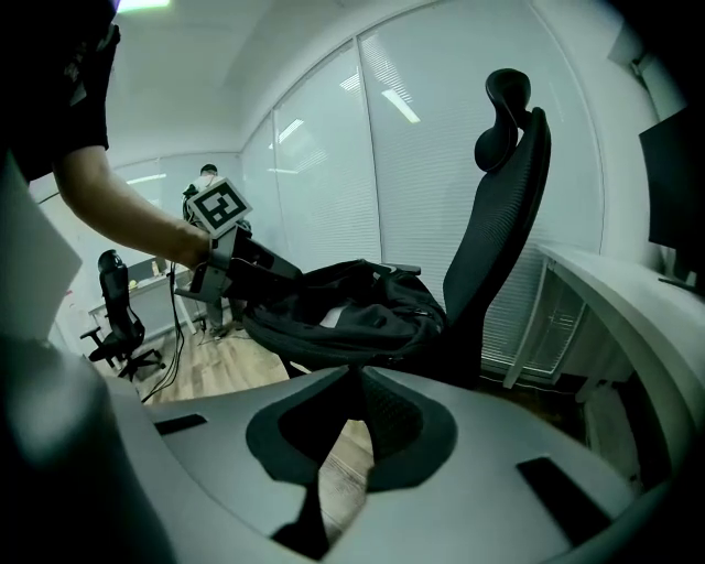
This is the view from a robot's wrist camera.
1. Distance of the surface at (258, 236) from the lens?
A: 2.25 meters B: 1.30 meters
A: 2.25 meters
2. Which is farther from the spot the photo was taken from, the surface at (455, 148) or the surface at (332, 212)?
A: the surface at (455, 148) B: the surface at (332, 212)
B: the surface at (332, 212)
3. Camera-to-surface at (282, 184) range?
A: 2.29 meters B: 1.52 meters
B: 1.52 meters
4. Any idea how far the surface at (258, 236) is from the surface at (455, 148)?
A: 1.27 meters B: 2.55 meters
B: 2.55 meters
